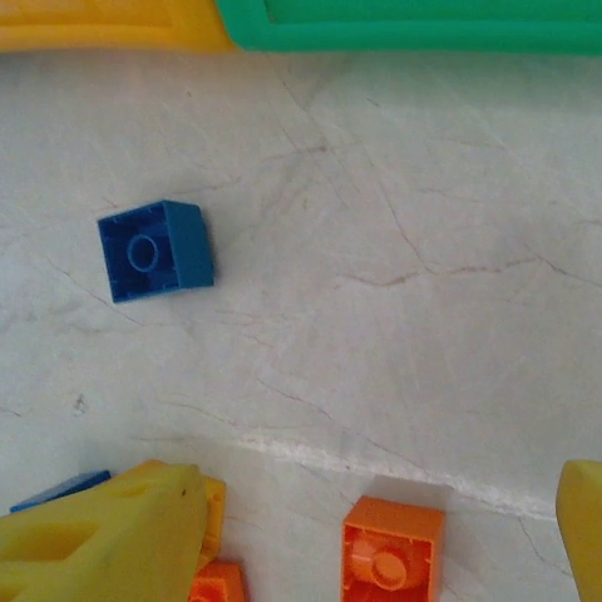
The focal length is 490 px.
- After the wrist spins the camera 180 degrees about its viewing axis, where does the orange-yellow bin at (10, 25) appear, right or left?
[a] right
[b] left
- a
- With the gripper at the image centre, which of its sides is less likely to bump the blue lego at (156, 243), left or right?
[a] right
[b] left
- a
